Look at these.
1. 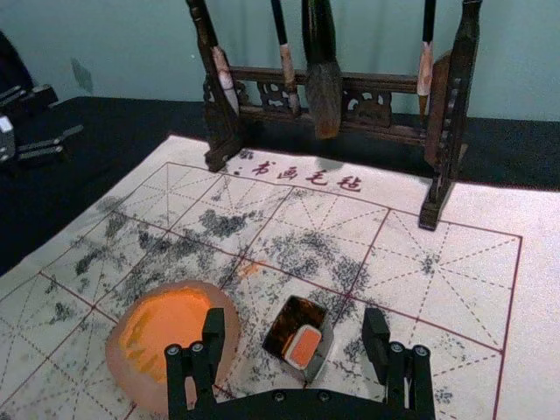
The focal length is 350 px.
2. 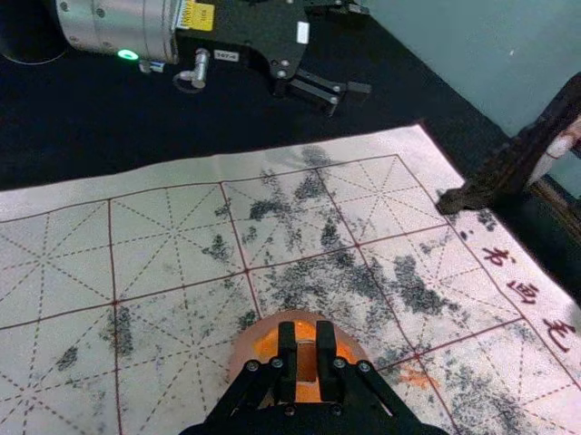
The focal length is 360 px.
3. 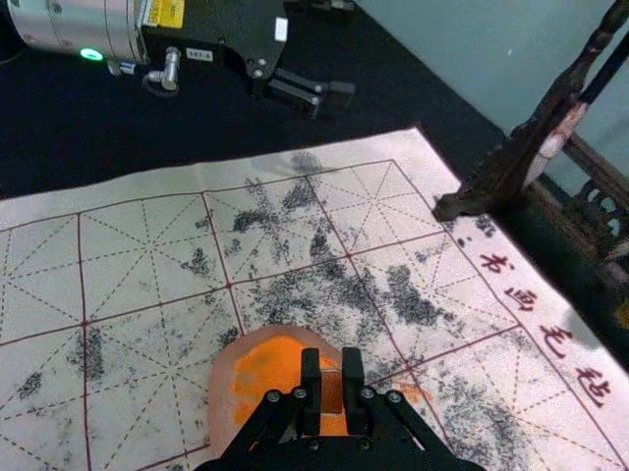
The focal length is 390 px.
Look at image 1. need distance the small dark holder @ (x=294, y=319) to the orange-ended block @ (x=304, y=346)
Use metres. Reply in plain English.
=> About 0.038 metres, straight-line.
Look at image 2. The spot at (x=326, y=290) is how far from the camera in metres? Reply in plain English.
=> 0.280 metres from the camera.
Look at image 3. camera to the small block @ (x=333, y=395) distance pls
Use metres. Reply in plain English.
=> Around 0.149 metres.
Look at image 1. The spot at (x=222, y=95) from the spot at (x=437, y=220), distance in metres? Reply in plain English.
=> 0.257 metres
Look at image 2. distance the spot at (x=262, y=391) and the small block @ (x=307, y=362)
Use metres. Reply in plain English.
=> Looks like 0.031 metres.
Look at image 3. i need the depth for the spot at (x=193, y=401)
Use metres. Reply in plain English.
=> 0.233 metres, roughly.
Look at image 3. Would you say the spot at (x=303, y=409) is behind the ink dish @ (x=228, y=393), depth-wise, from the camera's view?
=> no
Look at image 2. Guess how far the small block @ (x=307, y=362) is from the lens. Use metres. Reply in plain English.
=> 0.150 metres from the camera.
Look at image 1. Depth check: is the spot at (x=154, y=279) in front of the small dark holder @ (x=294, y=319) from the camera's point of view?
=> no
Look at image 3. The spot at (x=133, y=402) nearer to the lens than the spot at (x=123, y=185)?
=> yes
